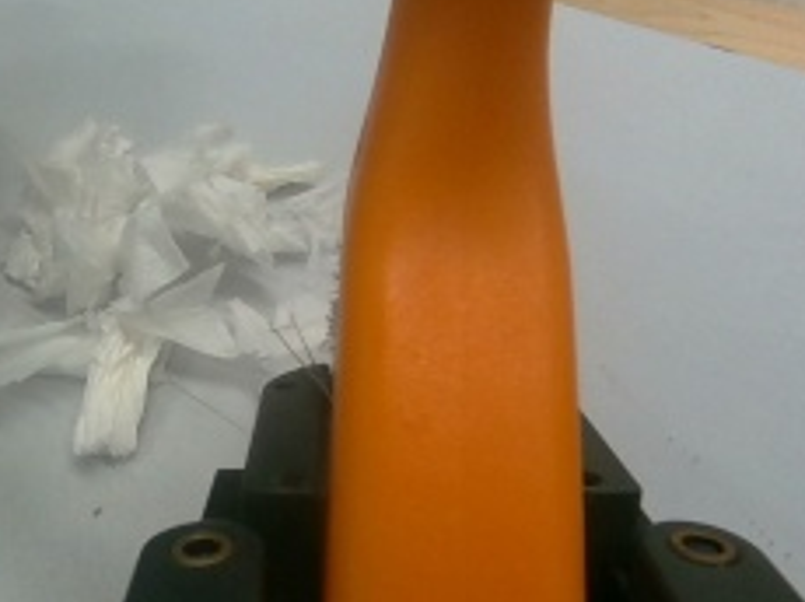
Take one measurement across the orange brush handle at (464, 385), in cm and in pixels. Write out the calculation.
Physical size ≈ 2.3 cm
Edge pixels: (337, 385), (575, 385)
Size in pixels = 575 - 337 = 238 px
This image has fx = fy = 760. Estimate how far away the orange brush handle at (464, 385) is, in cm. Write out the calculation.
Depth = focal length × physical size / size in pixels = 760 × 2.3 / 238 = 7.3 cm
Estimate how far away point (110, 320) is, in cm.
25.1
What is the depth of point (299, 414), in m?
0.097
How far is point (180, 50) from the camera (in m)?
0.385
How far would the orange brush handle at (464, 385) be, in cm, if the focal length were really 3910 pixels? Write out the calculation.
Depth = focal length × physical size / size in pixels = 3910 × 2.3 / 238 = 37.8 cm
